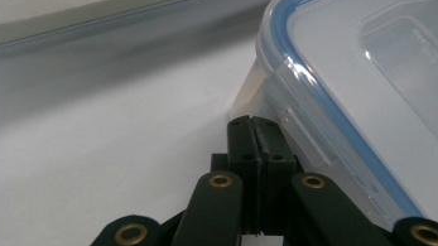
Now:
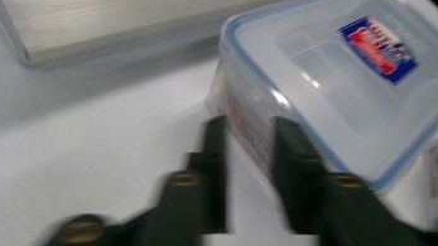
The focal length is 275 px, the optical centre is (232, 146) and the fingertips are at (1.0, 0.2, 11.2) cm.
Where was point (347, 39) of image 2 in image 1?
out of view
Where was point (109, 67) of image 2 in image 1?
[98, 52]
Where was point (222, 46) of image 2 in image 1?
[262, 41]
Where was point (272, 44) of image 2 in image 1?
[349, 39]
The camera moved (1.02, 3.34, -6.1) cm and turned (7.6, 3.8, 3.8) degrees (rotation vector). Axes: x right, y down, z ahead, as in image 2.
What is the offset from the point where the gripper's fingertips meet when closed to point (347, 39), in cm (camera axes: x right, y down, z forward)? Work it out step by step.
Same point in image 1: out of view, so can't triangulate
Depth ≈ 17.6 cm
Right of the camera = (x - centre x) · depth / focal length = (347 - 232) · 17.6 / 275 = 7.4 cm
Down from the camera = (y - centre y) · depth / focal length = (39 - 146) · 17.6 / 275 = -6.8 cm
Offset = (right, down, depth) - fingertips = (7.4, -6.8, 17.6) - (1.0, 0.2, 11.2) = (6.4, -7.0, 6.4) cm
Between the fingers? no
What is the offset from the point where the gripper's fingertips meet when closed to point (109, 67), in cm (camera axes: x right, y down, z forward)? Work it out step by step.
Same point in image 1: (98, 52)
Lens distortion: small
With the camera's turn undone = (98, 52) rotated by (-7.6, -3.8, -3.8) degrees = (75, 98)
Disparity in x = 75 - 109 = -34 px
Pixels from centre = 75 - 232 = -157 px
Depth = (focal length · move right - pixels from centre · move ahead) / disparity = (275 · 1.02 - (-157) · (-6.1)) / (-34) = (280.5 - 957.7) / (-34) = -677.2 / (-34) = 19.9 cm
Right of the camera = (x - centre x) · depth / focal length = (109 - 232) · 19.9 / 275 = -8.9 cm
Down from the camera = (y - centre y) · depth / focal length = (67 - 146) · 19.9 / 275 = -5.7 cm
Offset = (right, down, depth) - fingertips = (-8.9, -5.7, 19.9) - (1.0, 0.2, 11.2) = (-9.9, -5.9, 8.7) cm
Between the fingers? no
